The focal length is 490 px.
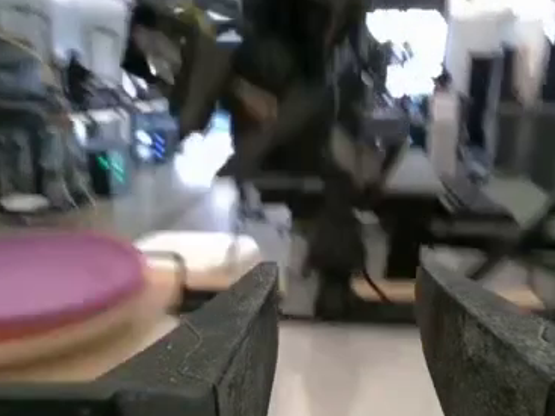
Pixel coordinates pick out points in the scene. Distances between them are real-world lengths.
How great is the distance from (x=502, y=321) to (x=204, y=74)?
246 millimetres

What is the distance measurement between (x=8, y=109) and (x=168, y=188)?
169.4 centimetres

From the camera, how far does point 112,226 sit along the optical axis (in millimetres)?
3834

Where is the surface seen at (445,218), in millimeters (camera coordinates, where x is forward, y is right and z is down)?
(1041, 364, 23)

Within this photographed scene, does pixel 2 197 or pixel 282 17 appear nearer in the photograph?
pixel 282 17

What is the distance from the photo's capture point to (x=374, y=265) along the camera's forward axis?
1.030 metres

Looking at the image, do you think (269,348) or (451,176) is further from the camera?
(451,176)

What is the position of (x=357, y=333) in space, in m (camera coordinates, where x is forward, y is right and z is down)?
(0.705, 0.117, 0.182)

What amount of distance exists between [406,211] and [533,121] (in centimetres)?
123.4

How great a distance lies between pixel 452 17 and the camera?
511.6 cm

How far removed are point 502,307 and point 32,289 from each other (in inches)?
17.38

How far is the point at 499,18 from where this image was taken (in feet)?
16.545

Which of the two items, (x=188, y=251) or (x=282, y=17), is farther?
(x=188, y=251)

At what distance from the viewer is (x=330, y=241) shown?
0.731 m

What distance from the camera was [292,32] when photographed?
312 millimetres

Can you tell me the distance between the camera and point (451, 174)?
145.7cm

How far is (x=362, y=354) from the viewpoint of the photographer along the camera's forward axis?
0.650m

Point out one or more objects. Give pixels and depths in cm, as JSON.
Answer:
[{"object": "purple plate", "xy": [8, 279], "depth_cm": 44.6}]
